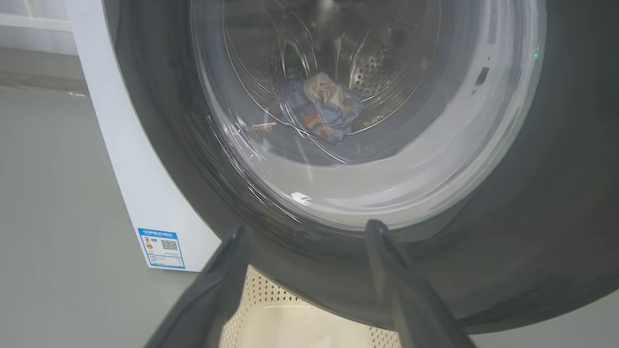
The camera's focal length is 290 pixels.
1. Which is at less depth: point (x=56, y=109) or point (x=100, y=313)?
point (x=100, y=313)
2. Tell me the distance from the camera to point (x=365, y=333). Use centimetres. Round it. Number only.
51
3. Who is nearer to the camera, point (x=149, y=175) or point (x=126, y=285)?
point (x=149, y=175)
4. Work out how far point (x=126, y=285) is from point (x=149, y=175). Use centimetres. Round it. Number only.
26
